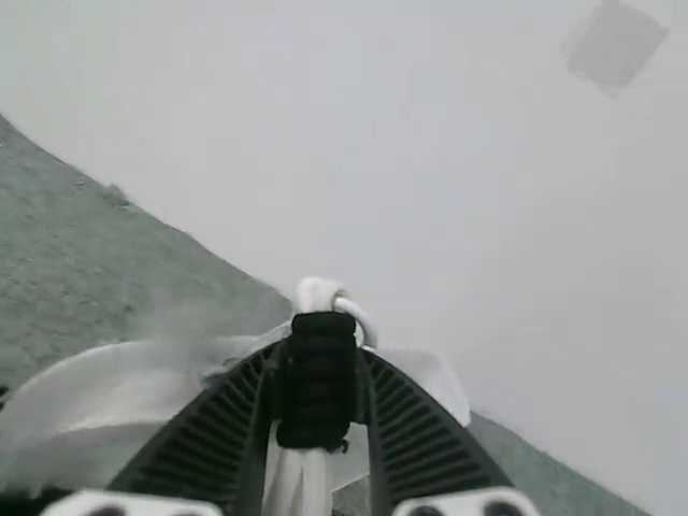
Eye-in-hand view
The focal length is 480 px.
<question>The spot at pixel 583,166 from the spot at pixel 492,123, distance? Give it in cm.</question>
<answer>Somewhere around 8.6 cm.</answer>
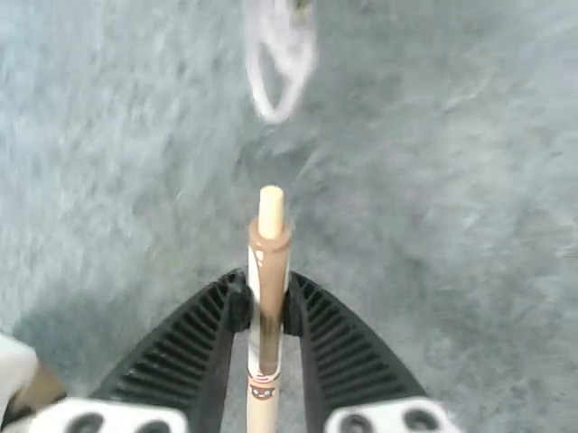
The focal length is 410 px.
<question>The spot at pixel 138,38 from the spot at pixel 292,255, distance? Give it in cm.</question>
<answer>Somewhere around 18.0 cm.</answer>
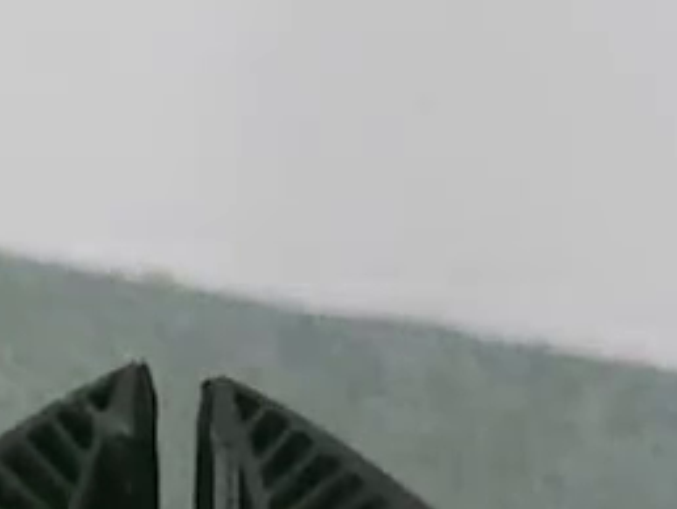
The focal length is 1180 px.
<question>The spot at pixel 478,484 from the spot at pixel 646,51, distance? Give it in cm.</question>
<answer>Somewhere around 17.6 cm.</answer>
